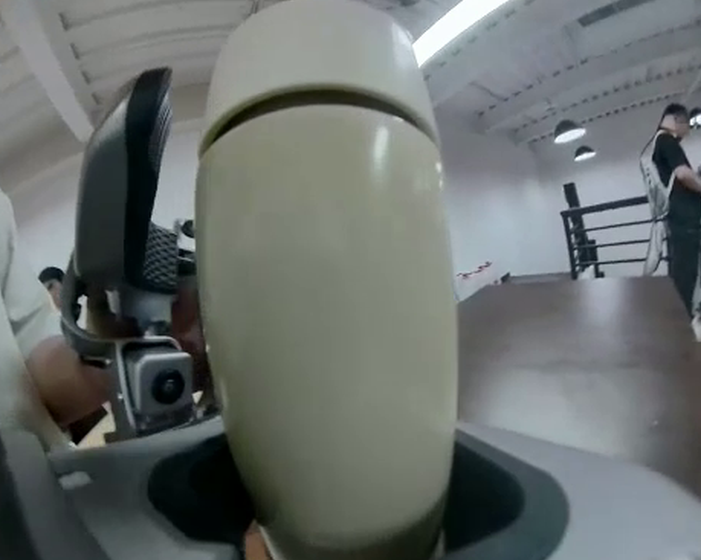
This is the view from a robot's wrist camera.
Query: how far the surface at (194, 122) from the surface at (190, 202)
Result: 67 centimetres
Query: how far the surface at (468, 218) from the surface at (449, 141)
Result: 116 centimetres
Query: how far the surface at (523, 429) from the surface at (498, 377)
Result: 15 centimetres
